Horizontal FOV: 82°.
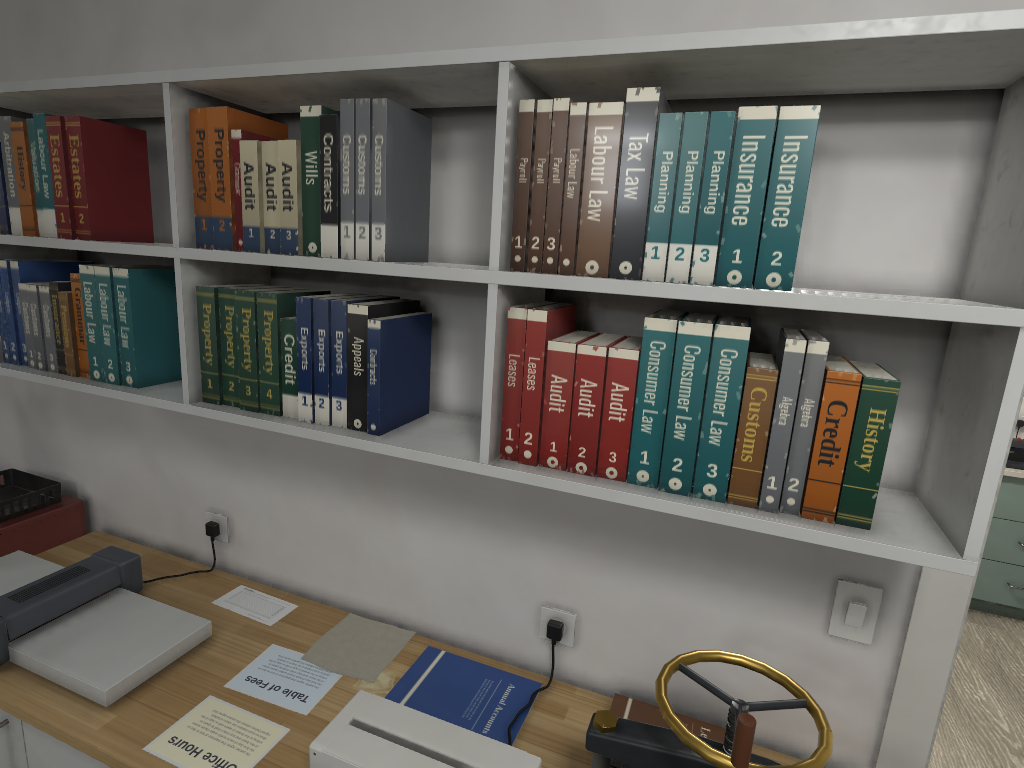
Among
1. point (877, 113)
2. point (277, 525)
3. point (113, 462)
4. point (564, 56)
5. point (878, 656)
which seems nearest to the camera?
point (564, 56)

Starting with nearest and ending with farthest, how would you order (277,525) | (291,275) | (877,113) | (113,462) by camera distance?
1. (877,113)
2. (291,275)
3. (277,525)
4. (113,462)

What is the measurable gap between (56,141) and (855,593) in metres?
1.95

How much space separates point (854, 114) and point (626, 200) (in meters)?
0.42

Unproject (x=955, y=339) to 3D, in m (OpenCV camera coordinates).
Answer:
(0.714, -0.072, 0.942)

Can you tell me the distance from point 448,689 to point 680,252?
1050 mm

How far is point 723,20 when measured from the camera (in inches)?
39.72

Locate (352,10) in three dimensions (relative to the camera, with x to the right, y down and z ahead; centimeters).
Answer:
(-34.4, -80.5, 126.0)

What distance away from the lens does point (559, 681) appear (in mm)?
1355

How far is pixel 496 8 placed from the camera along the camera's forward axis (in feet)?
3.76

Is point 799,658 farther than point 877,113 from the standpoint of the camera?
Yes

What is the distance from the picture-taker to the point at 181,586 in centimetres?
163.0

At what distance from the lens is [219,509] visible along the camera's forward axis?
1.70 m

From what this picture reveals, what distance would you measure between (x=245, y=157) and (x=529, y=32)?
60.7 cm

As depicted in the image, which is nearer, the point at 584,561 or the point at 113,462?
the point at 584,561

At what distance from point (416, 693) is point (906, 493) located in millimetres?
1057

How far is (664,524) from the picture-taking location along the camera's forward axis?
3.979ft

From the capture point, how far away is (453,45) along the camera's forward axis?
1.19 metres

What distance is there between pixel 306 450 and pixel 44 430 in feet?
3.58

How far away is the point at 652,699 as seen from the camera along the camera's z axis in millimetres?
1296

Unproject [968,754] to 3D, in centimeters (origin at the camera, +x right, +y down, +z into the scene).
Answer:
(180.0, 146.1, 230.5)

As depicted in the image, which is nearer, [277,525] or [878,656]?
[878,656]

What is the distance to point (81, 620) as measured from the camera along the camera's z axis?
139.6 centimetres
